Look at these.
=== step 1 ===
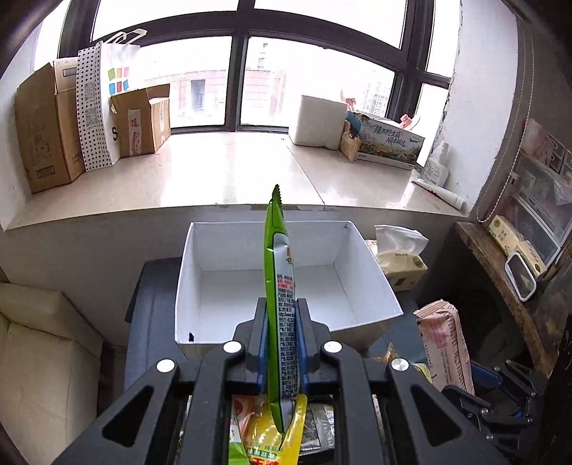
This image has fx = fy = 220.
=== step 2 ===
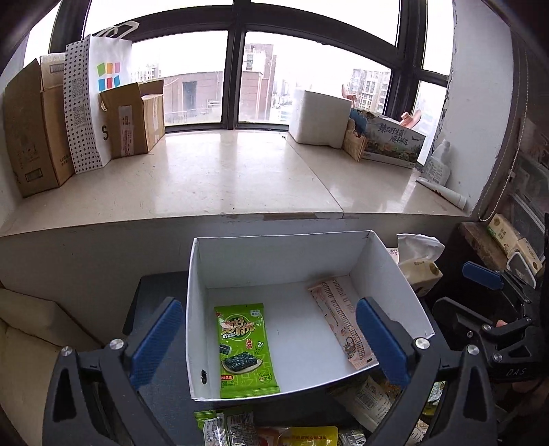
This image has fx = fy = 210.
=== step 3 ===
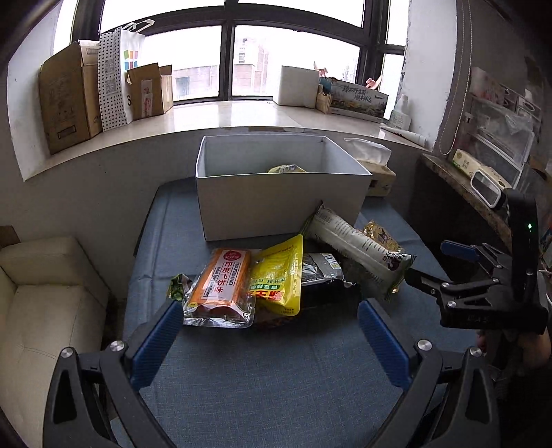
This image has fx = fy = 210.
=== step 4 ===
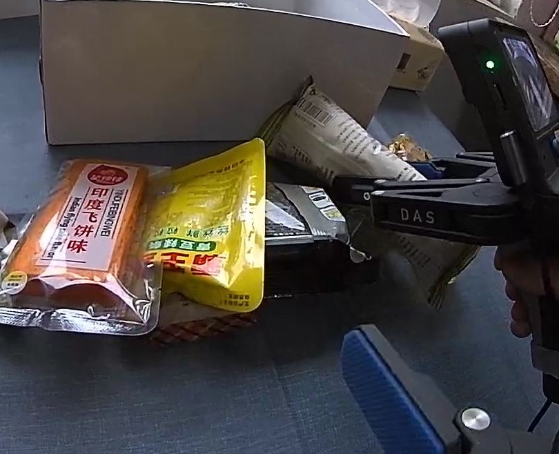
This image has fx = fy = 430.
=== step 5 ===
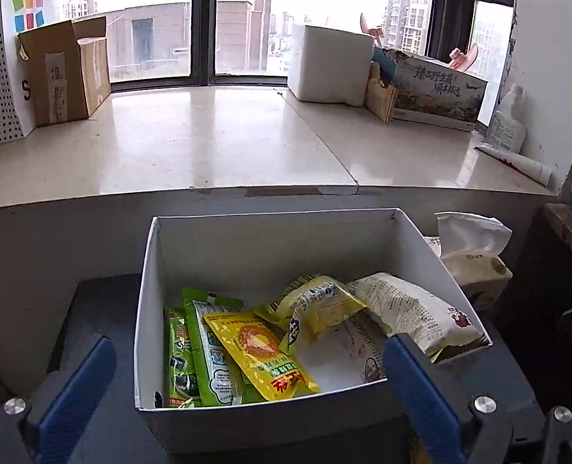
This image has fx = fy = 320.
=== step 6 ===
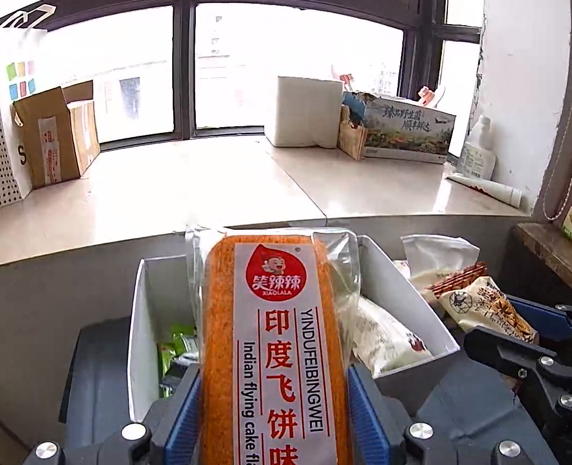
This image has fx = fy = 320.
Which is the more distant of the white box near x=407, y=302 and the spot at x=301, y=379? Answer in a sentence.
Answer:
When the white box near x=407, y=302 and the spot at x=301, y=379 are compared by camera distance, the farther is the white box near x=407, y=302.
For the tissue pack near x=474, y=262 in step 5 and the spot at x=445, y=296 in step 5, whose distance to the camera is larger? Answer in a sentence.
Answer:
Measured from the camera, the farther of the tissue pack near x=474, y=262 in step 5 and the spot at x=445, y=296 in step 5 is the tissue pack near x=474, y=262 in step 5.
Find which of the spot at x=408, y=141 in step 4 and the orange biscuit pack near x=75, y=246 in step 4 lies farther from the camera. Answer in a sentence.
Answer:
Of the spot at x=408, y=141 in step 4 and the orange biscuit pack near x=75, y=246 in step 4, the more distant from the viewpoint is the spot at x=408, y=141 in step 4.
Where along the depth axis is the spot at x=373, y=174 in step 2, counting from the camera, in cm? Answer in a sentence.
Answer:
The distance from the camera to the spot at x=373, y=174 in step 2 is 52.7 cm.
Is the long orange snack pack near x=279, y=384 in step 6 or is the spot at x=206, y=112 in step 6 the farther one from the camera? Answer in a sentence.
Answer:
Of the long orange snack pack near x=279, y=384 in step 6 and the spot at x=206, y=112 in step 6, the camera is farther from the spot at x=206, y=112 in step 6.
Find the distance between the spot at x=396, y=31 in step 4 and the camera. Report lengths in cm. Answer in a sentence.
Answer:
The spot at x=396, y=31 in step 4 sits 33.4 cm from the camera.
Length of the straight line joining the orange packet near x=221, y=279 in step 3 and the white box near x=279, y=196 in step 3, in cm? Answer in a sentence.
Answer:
As the crow flies, the orange packet near x=221, y=279 in step 3 to the white box near x=279, y=196 in step 3 is 15.1 cm.
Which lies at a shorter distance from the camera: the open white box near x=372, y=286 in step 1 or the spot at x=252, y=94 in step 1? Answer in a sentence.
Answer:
Checking the open white box near x=372, y=286 in step 1 against the spot at x=252, y=94 in step 1, the one with less depth is the open white box near x=372, y=286 in step 1.
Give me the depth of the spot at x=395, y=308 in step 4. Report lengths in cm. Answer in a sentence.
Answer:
The camera is separated from the spot at x=395, y=308 in step 4 by 29.6 cm.
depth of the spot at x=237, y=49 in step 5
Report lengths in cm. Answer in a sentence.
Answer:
The distance from the camera to the spot at x=237, y=49 in step 5 is 76.8 cm.
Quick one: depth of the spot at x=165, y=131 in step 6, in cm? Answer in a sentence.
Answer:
The spot at x=165, y=131 in step 6 lies at roughly 83.5 cm from the camera.
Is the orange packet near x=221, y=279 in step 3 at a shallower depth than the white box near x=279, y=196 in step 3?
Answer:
Yes.
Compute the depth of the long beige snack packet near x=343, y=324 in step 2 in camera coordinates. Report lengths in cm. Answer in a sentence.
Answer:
The camera sees the long beige snack packet near x=343, y=324 in step 2 at a depth of 30.6 cm.
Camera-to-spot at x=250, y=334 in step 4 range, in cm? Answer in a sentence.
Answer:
The estimated depth of the spot at x=250, y=334 in step 4 from the camera is 24.6 cm.
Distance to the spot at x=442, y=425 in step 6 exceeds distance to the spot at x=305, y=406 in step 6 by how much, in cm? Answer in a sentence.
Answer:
From the viewpoint, the spot at x=442, y=425 in step 6 is farther than the spot at x=305, y=406 in step 6 by approximately 18.9 cm.
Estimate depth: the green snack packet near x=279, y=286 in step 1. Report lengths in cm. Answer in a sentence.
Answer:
The camera depth at the green snack packet near x=279, y=286 in step 1 is 11.2 cm.
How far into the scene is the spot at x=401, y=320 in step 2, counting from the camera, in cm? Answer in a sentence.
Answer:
The camera is separated from the spot at x=401, y=320 in step 2 by 25.3 cm.
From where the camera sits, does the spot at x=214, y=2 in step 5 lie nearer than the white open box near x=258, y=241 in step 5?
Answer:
No.
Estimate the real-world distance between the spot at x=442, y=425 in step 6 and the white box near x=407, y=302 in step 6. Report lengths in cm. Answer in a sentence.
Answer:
The actual distance between the spot at x=442, y=425 in step 6 and the white box near x=407, y=302 in step 6 is close to 15.8 cm.
